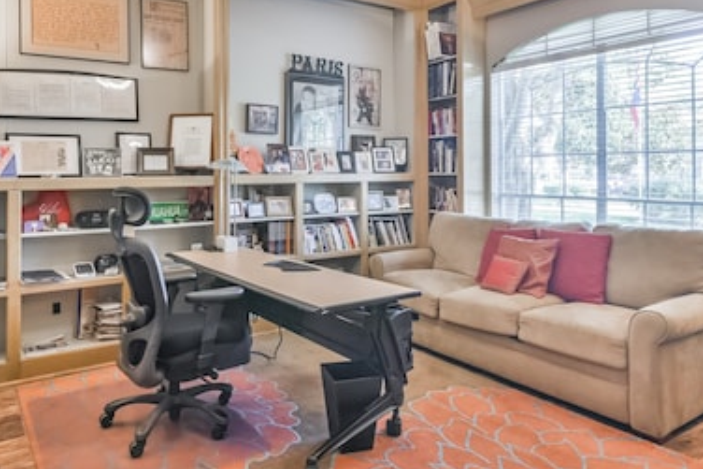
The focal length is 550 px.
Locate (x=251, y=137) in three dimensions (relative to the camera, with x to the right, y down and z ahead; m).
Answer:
(-0.81, -0.78, 4.28)

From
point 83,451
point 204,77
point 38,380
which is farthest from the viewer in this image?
point 204,77

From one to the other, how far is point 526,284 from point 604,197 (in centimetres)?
106

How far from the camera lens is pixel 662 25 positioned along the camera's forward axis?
3682mm

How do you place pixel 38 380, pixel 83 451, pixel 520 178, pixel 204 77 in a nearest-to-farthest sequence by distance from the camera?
pixel 83 451 → pixel 38 380 → pixel 204 77 → pixel 520 178

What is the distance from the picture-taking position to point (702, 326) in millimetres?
2885

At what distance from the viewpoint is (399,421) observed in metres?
2.68

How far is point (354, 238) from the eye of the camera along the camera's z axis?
4.67m

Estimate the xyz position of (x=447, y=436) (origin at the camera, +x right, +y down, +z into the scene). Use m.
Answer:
(0.42, 0.91, 2.68)

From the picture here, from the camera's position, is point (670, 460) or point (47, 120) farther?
point (47, 120)

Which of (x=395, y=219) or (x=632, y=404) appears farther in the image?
(x=395, y=219)

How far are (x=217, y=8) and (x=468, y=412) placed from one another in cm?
299

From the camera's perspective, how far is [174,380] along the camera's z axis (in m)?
2.43

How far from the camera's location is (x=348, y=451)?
2.50 meters

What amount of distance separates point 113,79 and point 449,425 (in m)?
2.87

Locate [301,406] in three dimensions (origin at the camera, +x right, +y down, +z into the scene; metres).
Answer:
(-0.28, 0.89, 2.96)

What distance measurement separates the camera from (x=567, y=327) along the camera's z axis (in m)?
2.97

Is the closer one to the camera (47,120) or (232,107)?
(47,120)

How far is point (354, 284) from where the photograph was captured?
96.4 inches

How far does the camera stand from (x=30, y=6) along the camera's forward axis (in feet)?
10.1

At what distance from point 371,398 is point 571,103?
9.33 feet

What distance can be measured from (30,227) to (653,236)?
3.63 m

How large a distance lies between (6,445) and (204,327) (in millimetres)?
1052
